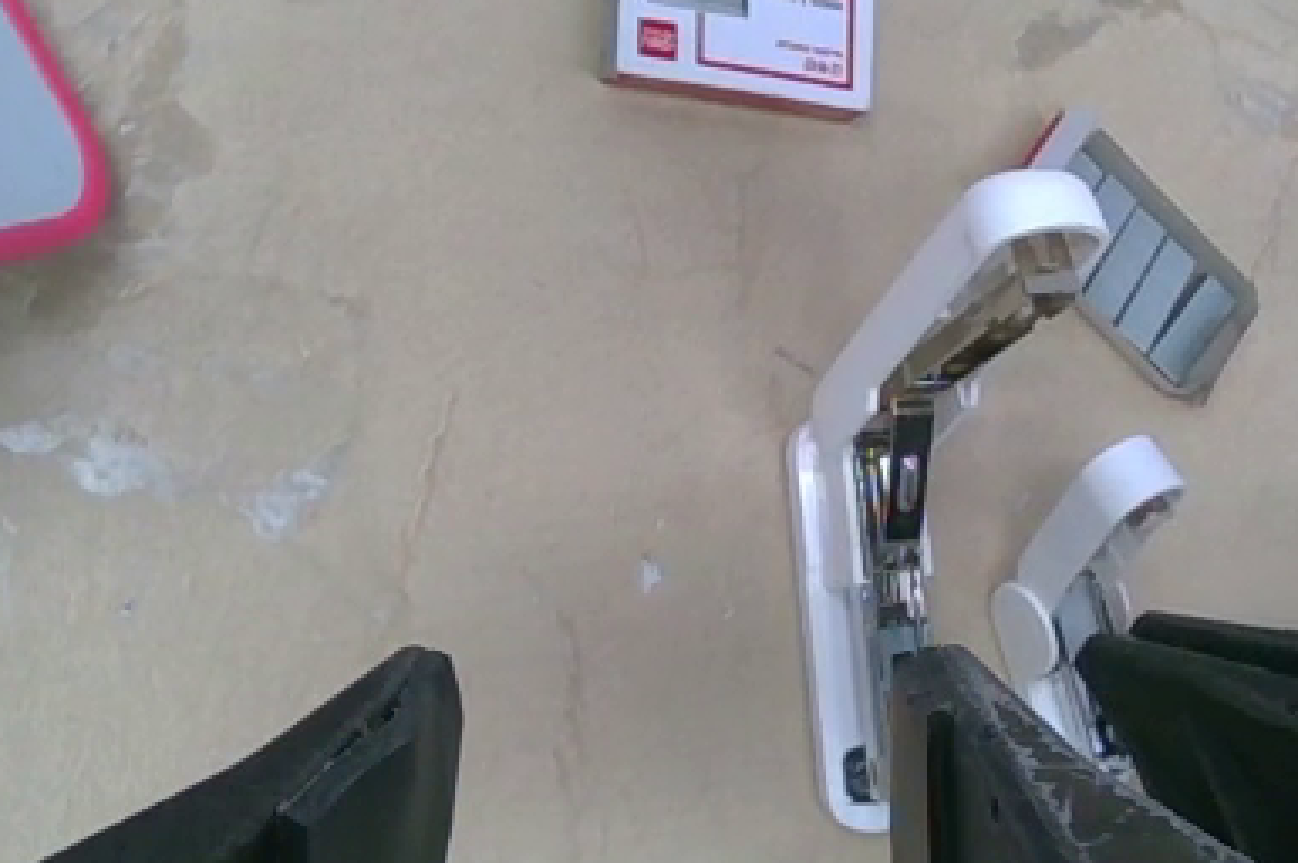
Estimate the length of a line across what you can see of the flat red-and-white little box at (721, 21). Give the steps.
Real span ≈ 6.9 cm
Endpoints: (611, 3), (871, 46)
Apparent span = √((871 − 611)² + (46 − 3)²) = 264 px
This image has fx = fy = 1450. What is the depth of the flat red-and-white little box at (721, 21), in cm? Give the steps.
Distance = focal length × real span ÷ apparent span = 1450 × 6.9 ÷ 264 = 37.9 cm
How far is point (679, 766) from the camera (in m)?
0.355
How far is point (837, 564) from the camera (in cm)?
35.7
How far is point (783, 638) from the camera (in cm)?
36.9
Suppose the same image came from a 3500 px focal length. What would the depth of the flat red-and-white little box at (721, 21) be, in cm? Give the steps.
Distance = focal length × real span ÷ apparent span = 3500 × 6.9 ÷ 264 = 91.5 cm
